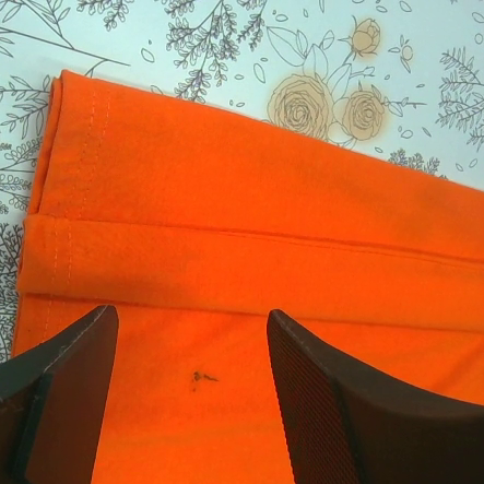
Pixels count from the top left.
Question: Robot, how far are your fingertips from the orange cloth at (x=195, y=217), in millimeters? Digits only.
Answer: 70

